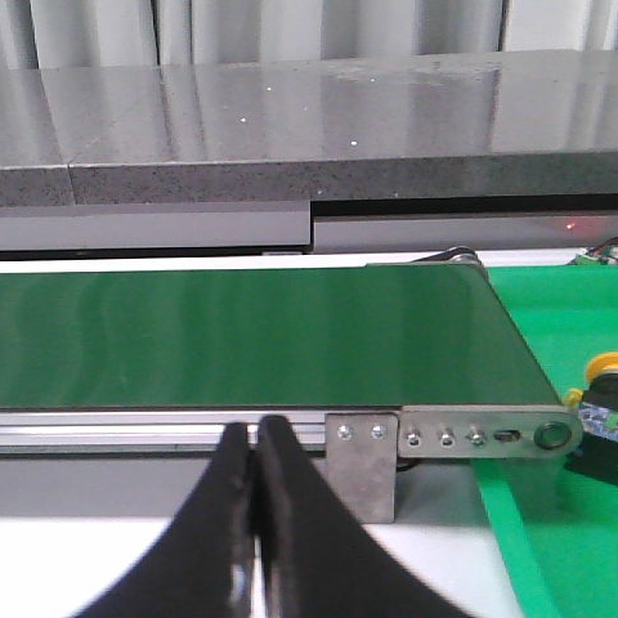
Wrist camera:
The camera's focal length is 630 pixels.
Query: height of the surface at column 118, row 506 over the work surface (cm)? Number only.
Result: 0.0
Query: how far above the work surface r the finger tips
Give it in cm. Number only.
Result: 17.8
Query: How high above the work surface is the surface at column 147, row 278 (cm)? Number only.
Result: 6.9
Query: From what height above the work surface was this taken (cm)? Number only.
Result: 26.2
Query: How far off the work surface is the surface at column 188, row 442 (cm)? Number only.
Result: 5.2
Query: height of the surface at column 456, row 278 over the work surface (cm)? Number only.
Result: 7.0
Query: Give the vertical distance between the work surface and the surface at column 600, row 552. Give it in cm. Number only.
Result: 0.0
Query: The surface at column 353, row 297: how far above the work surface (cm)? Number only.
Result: 7.0
